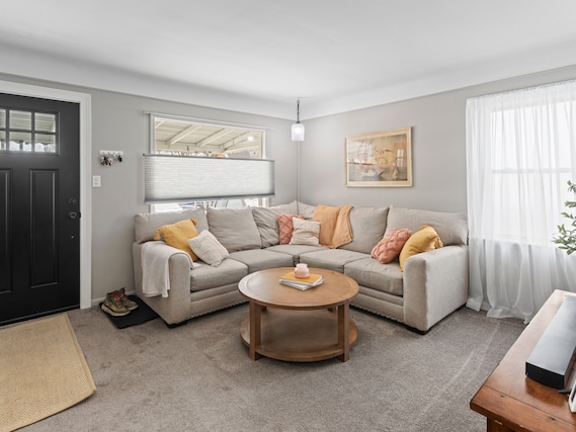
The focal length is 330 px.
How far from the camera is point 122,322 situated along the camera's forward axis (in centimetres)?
297

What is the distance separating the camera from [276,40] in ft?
8.90

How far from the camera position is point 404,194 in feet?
13.4

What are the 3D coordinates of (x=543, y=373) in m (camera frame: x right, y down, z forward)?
(0.82, 0.51, 1.10)

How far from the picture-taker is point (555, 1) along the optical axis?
220 cm

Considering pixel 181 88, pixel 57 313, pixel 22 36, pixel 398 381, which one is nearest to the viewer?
pixel 398 381

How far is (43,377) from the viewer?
83.1 inches

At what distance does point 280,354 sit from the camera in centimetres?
231

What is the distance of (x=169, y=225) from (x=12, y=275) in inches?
56.7

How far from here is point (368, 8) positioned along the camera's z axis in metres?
2.26

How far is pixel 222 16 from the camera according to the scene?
2.32m

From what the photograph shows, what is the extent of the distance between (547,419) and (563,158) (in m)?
2.78

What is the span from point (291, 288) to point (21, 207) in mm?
2566

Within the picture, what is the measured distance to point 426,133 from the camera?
151 inches

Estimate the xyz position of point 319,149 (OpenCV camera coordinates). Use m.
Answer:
(0.47, -1.01, 5.03)

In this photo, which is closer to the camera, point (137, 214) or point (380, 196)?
point (137, 214)

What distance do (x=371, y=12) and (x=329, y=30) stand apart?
36 cm

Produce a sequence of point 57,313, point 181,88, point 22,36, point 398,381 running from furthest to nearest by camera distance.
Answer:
1. point 181,88
2. point 57,313
3. point 22,36
4. point 398,381

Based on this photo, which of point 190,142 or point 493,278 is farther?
point 190,142

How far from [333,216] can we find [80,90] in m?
3.13

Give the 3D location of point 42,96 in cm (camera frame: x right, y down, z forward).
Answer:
(-229, -111, 301)

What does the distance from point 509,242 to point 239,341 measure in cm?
269

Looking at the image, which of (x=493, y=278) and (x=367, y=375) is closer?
(x=367, y=375)
